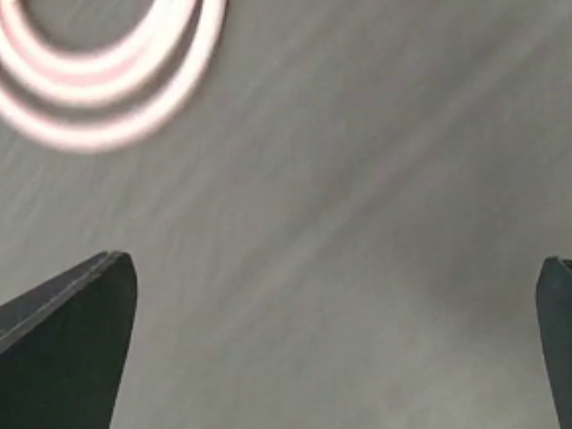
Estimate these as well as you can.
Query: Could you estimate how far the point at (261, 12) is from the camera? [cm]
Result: 25.1 cm.
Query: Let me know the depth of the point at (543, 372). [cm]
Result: 22.0 cm.
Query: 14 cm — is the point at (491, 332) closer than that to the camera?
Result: Nope.
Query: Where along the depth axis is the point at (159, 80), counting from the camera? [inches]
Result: 10.6 in.
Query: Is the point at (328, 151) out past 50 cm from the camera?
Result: Nope.
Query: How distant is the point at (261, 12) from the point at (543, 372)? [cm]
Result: 14.1 cm.
